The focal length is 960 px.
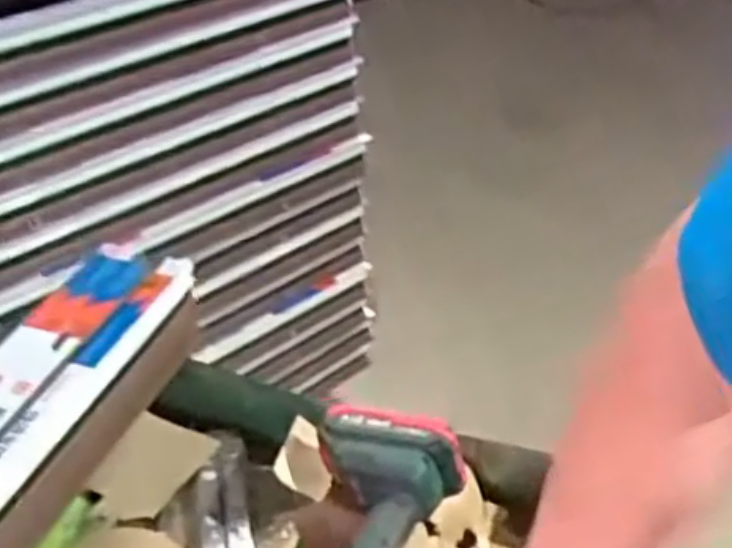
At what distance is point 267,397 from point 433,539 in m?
0.21

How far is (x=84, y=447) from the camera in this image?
82.0cm

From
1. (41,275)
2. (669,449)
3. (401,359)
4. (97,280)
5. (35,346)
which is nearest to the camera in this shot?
(669,449)

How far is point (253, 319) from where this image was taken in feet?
5.40

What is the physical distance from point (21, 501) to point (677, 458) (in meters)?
0.53

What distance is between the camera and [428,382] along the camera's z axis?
7.519 feet

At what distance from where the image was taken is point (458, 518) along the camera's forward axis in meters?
0.86

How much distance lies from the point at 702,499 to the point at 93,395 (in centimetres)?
55.0

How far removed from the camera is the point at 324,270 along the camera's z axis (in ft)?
5.64

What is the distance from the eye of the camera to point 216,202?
4.927 feet

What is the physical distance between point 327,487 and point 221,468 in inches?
5.60

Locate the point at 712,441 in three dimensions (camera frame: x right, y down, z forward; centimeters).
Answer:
(16.1, 7.8, 44.7)

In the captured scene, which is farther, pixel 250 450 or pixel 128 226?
pixel 128 226

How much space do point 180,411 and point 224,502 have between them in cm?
12.5

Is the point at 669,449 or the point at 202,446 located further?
the point at 202,446

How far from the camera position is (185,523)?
0.89 m

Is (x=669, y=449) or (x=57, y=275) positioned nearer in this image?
(x=669, y=449)

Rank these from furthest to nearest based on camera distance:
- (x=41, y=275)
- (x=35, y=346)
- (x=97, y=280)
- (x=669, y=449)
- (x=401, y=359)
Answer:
(x=401, y=359) → (x=41, y=275) → (x=97, y=280) → (x=35, y=346) → (x=669, y=449)

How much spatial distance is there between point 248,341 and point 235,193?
11.26 inches

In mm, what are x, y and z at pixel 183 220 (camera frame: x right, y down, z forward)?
(-279, -82, 1468)

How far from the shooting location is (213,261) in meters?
1.54

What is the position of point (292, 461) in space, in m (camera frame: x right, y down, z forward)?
(-0.064, 0.163, 0.829)

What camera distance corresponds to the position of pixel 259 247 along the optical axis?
1.60 m
